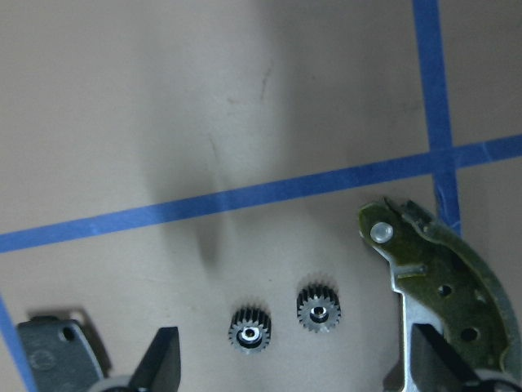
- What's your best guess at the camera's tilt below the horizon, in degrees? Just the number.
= 74
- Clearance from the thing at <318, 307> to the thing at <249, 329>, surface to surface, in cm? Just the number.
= 1.4
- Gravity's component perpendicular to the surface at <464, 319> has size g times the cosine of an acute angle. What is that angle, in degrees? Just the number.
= 3
